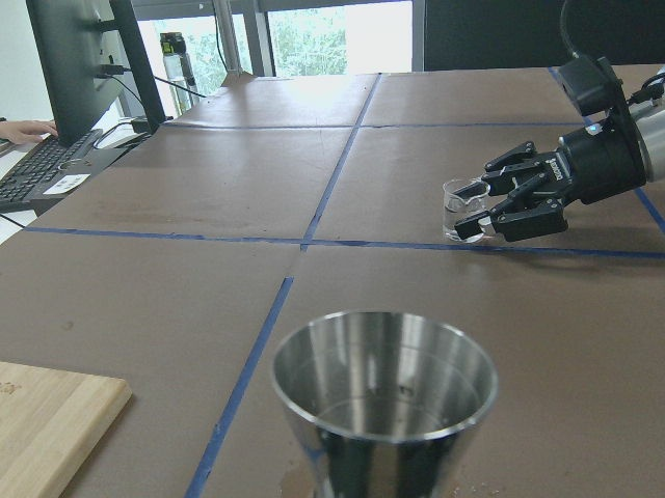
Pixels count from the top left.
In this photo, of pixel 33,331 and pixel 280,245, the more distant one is pixel 280,245.
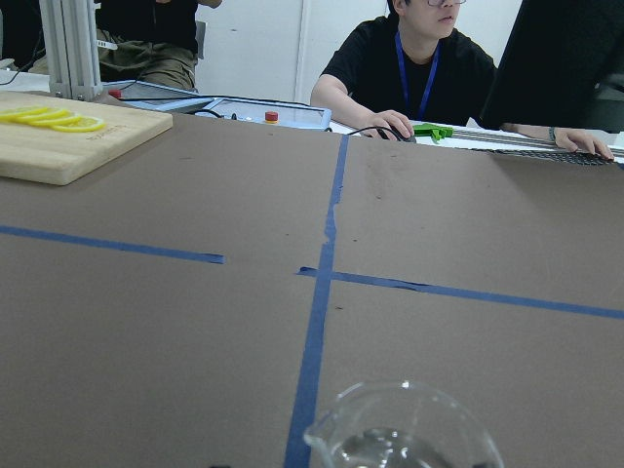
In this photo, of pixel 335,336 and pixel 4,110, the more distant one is pixel 4,110.
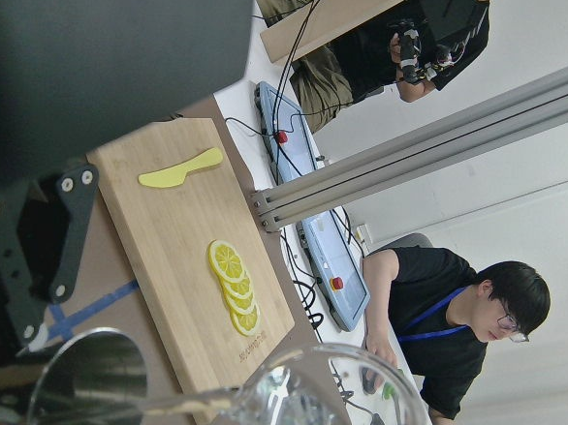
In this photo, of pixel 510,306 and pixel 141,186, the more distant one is pixel 510,306.
